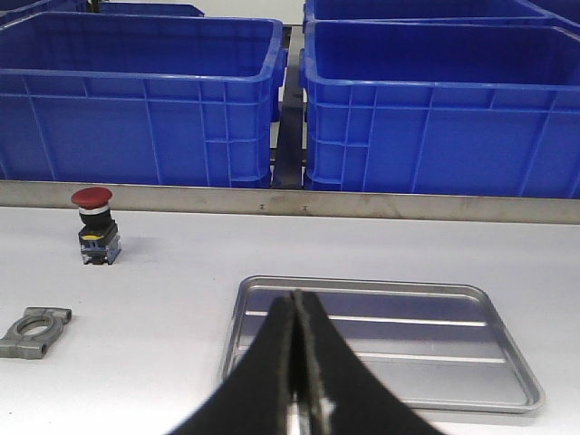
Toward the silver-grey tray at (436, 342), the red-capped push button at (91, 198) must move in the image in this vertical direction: down.
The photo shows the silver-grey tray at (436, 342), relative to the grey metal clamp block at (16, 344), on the right.
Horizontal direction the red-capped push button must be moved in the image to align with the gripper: right.
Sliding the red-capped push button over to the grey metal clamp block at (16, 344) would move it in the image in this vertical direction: down.
